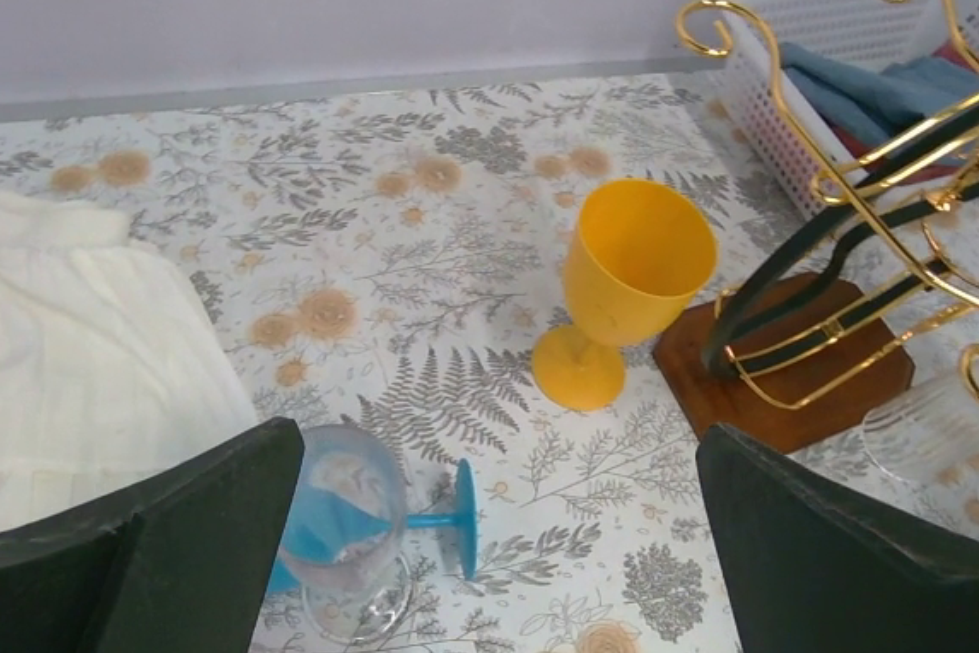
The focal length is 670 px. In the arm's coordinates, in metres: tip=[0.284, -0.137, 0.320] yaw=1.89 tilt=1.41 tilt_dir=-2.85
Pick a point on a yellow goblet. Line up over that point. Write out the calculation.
Yellow goblet: at (643, 252)
Where the gripper would land: (413, 631)
Offset right in the picture ≈ 0.124 m
Offset up in the picture ≈ 0.214 m
Picture right, in the arm's axes = (cos(yaw), sin(yaw)) = (cos(1.89), sin(1.89)) = (-0.314, 0.949)
Picture up, in the arm's axes = (-sin(yaw), cos(yaw)) = (-0.949, -0.314)
Move = offset right × picture right + offset up × picture up = 0.124 × (-0.314, 0.949) + 0.214 × (-0.949, -0.314) = (-0.242, 0.050) m
Target = tip + move = (0.284, -0.137) + (-0.242, 0.050) = (0.042, -0.087) m
Length of the move = √((-0.242)² + 0.050²) = 0.247 m
Lined up already (within 0.02 m)? 0.247 ≥ 0.02, so no
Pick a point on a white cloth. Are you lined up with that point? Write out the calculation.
White cloth: at (96, 375)
Where the gripper would land: (413, 631)
Offset right in the picture ≈ -0.213 m
Offset up in the picture ≈ 0.142 m
Picture right, in the arm's axes = (cos(yaw), sin(yaw)) = (cos(1.89), sin(1.89)) = (-0.314, 0.949)
Picture up, in the arm's axes = (-sin(yaw), cos(yaw)) = (-0.949, -0.314)
Move = offset right × picture right + offset up × picture up = -0.213 × (-0.314, 0.949) + 0.142 × (-0.949, -0.314) = (-0.068, -0.247) m
Target = tip + move = (0.284, -0.137) + (-0.068, -0.247) = (0.216, -0.384) m
Length of the move = √((-0.068)² + (-0.247)²) = 0.256 m
Lined up (within 0.02 m)? 0.256 ≥ 0.02, so no
